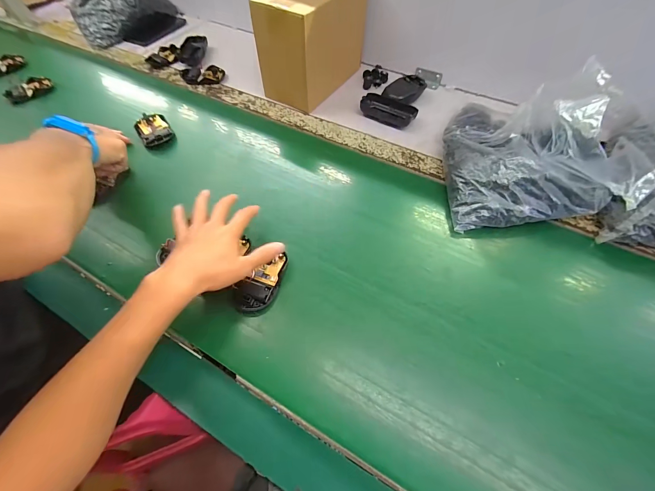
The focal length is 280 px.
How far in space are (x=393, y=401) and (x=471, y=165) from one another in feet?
1.138

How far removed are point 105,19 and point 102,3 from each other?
0.112 feet

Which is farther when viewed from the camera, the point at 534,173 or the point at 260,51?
the point at 260,51

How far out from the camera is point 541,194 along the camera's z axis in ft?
1.296

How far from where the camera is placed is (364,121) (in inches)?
21.94

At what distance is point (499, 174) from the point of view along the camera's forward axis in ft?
1.312

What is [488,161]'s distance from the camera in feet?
1.356

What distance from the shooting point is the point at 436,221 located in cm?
42.5

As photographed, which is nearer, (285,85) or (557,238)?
(557,238)

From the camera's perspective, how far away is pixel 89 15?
0.715 meters

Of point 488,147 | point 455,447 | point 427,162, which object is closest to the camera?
point 455,447

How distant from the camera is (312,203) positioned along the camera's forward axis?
460 millimetres

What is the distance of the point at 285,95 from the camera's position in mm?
577

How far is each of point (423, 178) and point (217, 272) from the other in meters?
0.356

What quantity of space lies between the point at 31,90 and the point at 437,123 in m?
0.899

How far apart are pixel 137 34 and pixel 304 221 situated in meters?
0.809

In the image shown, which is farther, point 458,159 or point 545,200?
point 458,159

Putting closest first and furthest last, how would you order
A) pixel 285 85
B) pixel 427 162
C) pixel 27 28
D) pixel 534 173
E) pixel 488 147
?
1. pixel 534 173
2. pixel 488 147
3. pixel 427 162
4. pixel 285 85
5. pixel 27 28

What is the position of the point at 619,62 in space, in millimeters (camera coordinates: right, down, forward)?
(648, -406, 621)

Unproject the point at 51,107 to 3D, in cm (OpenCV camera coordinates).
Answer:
(-67.1, -33.4, 67.8)

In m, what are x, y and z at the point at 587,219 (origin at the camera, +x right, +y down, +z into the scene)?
(0.400, -0.039, 0.430)

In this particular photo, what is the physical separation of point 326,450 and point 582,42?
1.054 metres

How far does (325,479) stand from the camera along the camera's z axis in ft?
0.875
